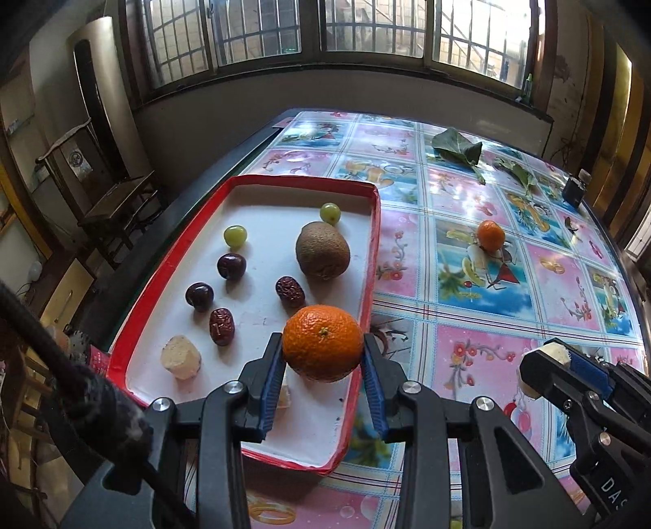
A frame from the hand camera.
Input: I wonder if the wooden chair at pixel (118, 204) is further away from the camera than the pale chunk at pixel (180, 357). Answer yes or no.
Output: Yes.
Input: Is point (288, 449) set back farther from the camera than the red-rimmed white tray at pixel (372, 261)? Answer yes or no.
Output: No.
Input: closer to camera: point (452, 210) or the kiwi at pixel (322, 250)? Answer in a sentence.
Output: Checking point (452, 210) against the kiwi at pixel (322, 250), the one with less depth is the kiwi at pixel (322, 250).
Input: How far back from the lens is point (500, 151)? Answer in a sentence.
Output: The range from the camera to point (500, 151) is 16.7 inches.
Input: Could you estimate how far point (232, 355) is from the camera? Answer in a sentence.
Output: Point (232, 355) lies at roughly 7.3 inches from the camera.
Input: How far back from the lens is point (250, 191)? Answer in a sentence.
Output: Point (250, 191) appears at a camera distance of 12.6 inches.
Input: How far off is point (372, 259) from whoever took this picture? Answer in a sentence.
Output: The distance from the camera to point (372, 259) is 8.3 inches.
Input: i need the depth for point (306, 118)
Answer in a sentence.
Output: The estimated depth of point (306, 118) from the camera is 20.4 inches.
